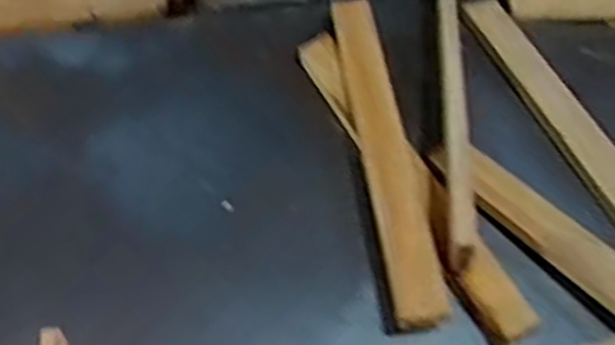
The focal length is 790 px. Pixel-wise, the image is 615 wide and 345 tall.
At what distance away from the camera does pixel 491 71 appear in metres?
1.087

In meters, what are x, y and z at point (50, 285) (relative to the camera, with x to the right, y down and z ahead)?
(-0.277, 0.123, 0.847)

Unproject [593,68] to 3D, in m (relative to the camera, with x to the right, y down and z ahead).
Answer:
(0.393, -0.143, 1.109)

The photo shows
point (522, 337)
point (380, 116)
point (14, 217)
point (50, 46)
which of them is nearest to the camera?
point (522, 337)

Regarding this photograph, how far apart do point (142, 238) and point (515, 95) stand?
20.49 inches

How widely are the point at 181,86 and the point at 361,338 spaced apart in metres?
0.446

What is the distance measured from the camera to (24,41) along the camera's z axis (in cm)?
111.0

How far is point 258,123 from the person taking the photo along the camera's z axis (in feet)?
3.352

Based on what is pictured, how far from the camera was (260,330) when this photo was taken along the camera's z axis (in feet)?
2.676

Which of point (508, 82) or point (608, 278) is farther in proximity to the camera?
point (508, 82)

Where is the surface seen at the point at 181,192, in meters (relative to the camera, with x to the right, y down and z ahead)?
(-0.152, 0.024, 0.949)

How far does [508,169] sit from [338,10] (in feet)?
1.175

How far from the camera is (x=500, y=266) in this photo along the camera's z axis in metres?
0.842

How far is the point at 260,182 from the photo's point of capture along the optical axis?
952mm

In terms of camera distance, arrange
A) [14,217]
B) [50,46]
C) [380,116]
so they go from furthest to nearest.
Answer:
[50,46]
[380,116]
[14,217]

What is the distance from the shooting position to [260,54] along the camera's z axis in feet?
3.610

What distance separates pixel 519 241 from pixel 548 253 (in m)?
0.034

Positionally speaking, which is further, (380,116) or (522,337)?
(380,116)

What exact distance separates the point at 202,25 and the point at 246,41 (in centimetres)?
7.7

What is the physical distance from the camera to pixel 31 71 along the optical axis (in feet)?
3.517

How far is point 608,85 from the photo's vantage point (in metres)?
1.089

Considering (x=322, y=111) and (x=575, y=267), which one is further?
(x=322, y=111)

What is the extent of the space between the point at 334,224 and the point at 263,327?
0.158 metres
